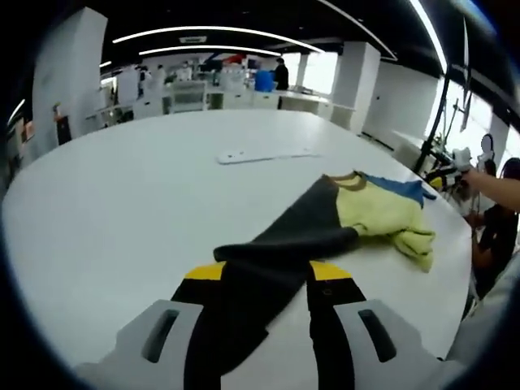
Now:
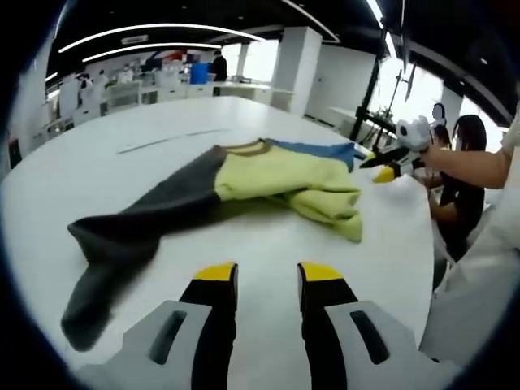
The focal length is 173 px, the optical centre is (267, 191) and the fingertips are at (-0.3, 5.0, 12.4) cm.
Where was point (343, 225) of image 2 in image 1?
[422, 259]
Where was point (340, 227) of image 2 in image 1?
[419, 260]
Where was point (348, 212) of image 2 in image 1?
[428, 250]
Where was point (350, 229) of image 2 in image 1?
[425, 262]
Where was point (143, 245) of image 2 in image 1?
[295, 275]
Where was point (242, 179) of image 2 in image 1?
[363, 216]
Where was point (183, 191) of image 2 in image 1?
[314, 221]
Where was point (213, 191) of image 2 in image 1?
[347, 227]
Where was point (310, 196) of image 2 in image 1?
[408, 236]
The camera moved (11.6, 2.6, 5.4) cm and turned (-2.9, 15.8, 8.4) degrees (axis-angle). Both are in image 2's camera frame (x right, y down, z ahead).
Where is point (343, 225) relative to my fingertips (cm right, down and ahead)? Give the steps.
In image 1: (422, 259)
Lens distortion: too large to triangulate
Depth by eye ≈ 19.1 cm
Right of the camera ≈ 9.2 cm
Down from the camera ≈ 4.1 cm
Offset = (right, down, depth) - fingertips = (9.2, 4.1, 19.1) - (-0.3, 5.0, 12.4) = (9.5, -0.9, 6.7) cm
Between the fingers? no
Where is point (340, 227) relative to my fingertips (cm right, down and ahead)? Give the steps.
In image 1: (419, 260)
Lens distortion: too large to triangulate
Depth by eye ≈ 19.6 cm
Right of the camera ≈ 9.1 cm
Down from the camera ≈ 4.5 cm
Offset = (right, down, depth) - fingertips = (9.1, 4.5, 19.6) - (-0.3, 5.0, 12.4) = (9.4, -0.5, 7.2) cm
Between the fingers? no
